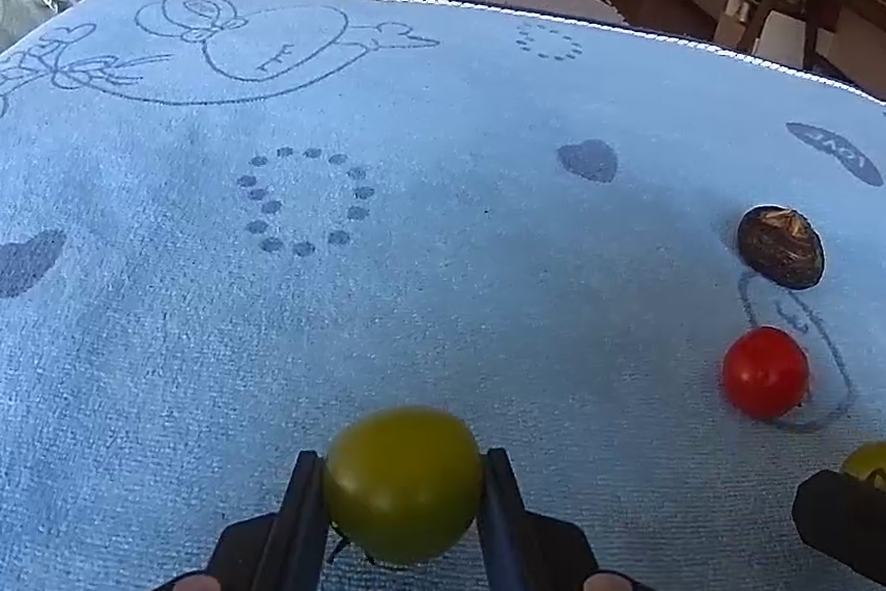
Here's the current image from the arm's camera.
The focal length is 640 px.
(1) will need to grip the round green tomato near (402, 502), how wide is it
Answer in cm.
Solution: 2.8 centimetres.
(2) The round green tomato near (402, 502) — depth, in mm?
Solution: 105 millimetres.
